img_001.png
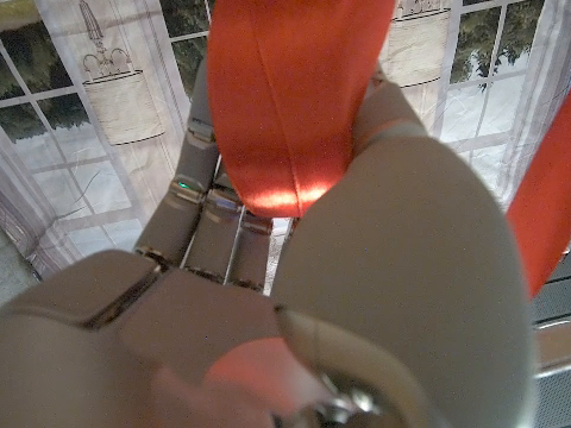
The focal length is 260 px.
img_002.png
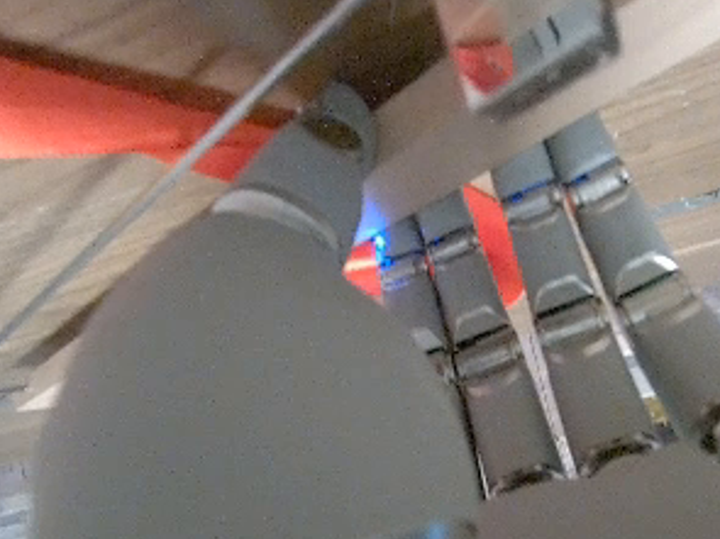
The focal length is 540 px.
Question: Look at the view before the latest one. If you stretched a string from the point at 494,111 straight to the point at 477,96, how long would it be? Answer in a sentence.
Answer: The point at 494,111 and the point at 477,96 sit about 5.9cm from each other.

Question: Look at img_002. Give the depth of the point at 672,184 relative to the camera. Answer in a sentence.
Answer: Seen from the camera, the point at 672,184 lies at a depth of 23.5cm.

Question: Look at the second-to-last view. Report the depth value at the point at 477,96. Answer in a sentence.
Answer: Relative to the camera, the point at 477,96 sits at a depth of 60.2cm.

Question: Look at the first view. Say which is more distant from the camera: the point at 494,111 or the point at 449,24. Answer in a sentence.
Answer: Of the point at 494,111 and the point at 449,24, the one sitting further away is the point at 494,111.

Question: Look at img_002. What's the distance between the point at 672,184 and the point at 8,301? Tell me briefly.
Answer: Straight-line distance, the point at 672,184 to the point at 8,301: 28.2cm.

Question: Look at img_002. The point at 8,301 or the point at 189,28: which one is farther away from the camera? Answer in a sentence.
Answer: Measured from the camera, the farther of the point at 8,301 and the point at 189,28 is the point at 8,301.

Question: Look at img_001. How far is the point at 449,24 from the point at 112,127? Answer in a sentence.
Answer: From the point at 449,24 to the point at 112,127 it is 67.0cm.

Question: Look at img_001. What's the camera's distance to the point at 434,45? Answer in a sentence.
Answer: From where the picture was taken, the point at 434,45 is about 54.2cm away.

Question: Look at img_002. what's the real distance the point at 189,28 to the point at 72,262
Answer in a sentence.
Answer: Taking depth into account, the point at 189,28 and the point at 72,262 are 11.4cm apart.

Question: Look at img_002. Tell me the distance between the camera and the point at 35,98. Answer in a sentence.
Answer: Along the camera's viewing axis, the point at 35,98 is 12.1cm out.

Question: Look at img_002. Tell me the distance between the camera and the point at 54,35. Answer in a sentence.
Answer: The z-distance from the camera to the point at 54,35 is 11.7cm.

